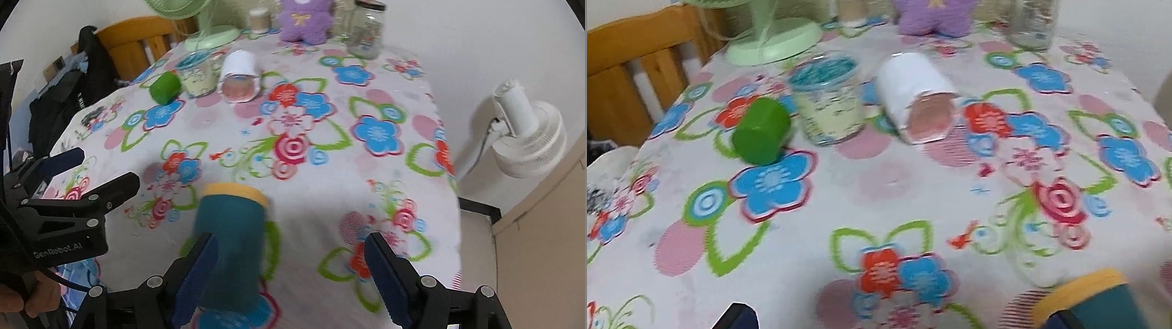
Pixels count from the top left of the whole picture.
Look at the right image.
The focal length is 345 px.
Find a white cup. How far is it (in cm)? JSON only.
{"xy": [916, 97], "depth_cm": 28.8}
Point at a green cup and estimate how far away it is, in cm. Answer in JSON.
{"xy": [760, 131], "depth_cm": 28.8}
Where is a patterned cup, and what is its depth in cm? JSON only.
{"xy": [827, 102], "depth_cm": 29.4}
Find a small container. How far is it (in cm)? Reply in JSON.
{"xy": [851, 4], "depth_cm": 52.7}
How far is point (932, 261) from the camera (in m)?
0.247
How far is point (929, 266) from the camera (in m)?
0.244
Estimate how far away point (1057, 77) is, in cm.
43.3
